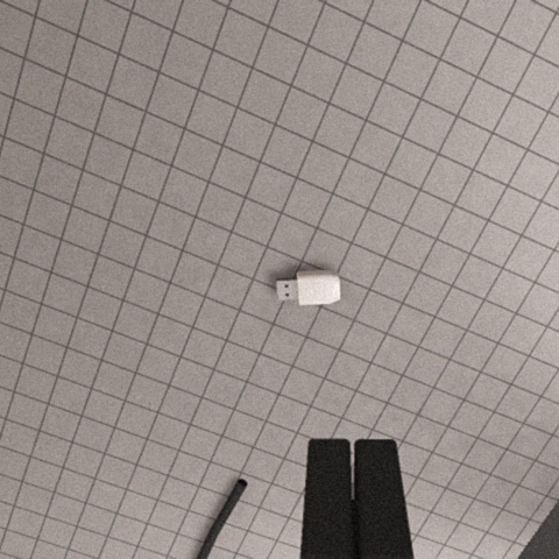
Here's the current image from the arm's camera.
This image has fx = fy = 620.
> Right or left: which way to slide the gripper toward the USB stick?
left
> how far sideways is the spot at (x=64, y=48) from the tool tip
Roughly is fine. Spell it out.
left: five inches
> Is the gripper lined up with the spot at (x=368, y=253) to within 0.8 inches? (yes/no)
no
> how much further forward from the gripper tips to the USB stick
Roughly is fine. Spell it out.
nine inches
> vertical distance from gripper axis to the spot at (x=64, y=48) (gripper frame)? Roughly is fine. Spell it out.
up: three inches
